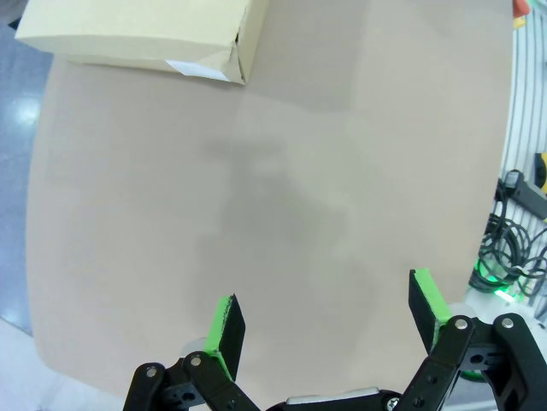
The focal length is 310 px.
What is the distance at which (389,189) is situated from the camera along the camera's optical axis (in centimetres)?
32.8

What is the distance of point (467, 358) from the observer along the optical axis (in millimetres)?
86

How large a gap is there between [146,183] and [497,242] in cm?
54.0

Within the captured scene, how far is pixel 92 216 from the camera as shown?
1.043 ft

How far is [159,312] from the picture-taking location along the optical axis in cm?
34.3

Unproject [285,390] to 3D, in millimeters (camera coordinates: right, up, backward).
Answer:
(8, -227, -373)

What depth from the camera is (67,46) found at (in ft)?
0.620

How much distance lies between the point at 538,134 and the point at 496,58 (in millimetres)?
256

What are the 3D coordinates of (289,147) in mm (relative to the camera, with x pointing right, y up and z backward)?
(10, 75, -315)

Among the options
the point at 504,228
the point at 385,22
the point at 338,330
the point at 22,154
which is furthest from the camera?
the point at 22,154

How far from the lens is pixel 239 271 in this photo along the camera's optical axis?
338mm

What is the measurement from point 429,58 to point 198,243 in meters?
0.343

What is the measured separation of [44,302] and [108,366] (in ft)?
0.425

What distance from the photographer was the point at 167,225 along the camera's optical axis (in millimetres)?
324

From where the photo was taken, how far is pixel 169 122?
0.303 metres

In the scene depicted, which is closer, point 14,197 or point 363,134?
point 363,134

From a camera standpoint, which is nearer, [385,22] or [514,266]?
[385,22]

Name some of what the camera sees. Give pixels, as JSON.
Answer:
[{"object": "box", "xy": [146, 35]}]
